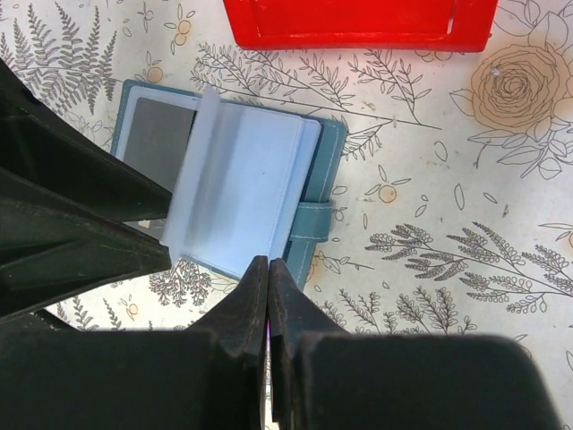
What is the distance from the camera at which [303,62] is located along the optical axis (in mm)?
223

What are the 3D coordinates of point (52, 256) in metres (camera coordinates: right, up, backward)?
(-0.092, -0.016, -0.147)

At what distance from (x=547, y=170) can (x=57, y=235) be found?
0.213 m

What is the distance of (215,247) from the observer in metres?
0.230

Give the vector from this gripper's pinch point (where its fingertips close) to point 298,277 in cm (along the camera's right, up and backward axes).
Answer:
(1.3, -1.5, -7.0)

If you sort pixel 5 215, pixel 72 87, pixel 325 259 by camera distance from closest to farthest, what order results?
pixel 5 215 → pixel 325 259 → pixel 72 87

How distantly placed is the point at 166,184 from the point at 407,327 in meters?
0.164

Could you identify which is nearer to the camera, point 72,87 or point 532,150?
point 532,150

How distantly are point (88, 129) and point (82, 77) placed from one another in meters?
0.039

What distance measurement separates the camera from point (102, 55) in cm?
27.4

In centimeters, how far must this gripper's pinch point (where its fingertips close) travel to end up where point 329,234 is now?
7.6

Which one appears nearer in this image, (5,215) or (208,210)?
(5,215)

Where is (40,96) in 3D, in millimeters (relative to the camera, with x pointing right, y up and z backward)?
(-194, 93, -296)

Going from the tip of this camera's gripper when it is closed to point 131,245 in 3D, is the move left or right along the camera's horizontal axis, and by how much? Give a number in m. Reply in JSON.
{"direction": "left", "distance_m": 0.056}

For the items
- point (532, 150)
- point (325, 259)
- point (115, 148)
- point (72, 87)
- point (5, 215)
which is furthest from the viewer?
point (72, 87)

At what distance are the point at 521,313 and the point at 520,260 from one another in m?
0.026

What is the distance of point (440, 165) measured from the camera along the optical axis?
0.650 feet

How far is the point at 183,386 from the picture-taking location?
3.0 centimetres

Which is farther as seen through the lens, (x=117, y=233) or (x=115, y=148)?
(x=115, y=148)

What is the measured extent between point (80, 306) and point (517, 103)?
1.008ft

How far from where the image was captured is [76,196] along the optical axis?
18.1 cm

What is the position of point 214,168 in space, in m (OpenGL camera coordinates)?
(-0.043, 0.027, -0.230)

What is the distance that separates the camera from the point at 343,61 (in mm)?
215

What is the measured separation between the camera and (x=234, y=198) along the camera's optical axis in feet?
0.738

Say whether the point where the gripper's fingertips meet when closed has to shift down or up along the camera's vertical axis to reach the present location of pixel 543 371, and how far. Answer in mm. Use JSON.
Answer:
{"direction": "down", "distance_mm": 53}

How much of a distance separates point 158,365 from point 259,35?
0.194m

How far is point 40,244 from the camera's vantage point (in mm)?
143
